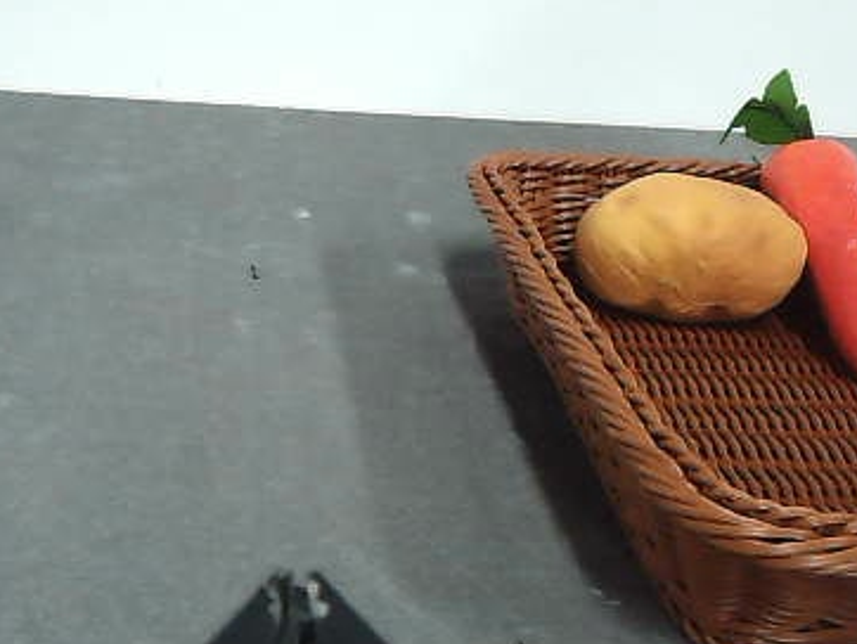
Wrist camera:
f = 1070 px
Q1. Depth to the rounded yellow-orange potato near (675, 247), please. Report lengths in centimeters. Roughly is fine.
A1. It's about 44 cm away.

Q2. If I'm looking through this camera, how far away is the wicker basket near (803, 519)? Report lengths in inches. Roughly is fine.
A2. 10 in or so.

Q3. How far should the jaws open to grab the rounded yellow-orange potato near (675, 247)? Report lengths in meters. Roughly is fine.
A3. It measures about 0.06 m.

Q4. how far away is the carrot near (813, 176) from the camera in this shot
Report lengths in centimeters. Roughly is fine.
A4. I'd estimate 47 cm.

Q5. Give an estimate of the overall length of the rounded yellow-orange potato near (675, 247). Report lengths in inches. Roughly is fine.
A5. I make the rounded yellow-orange potato near (675, 247) about 4 in.

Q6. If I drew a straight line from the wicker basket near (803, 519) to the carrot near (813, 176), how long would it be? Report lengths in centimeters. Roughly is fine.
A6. About 26 cm, straight-line.

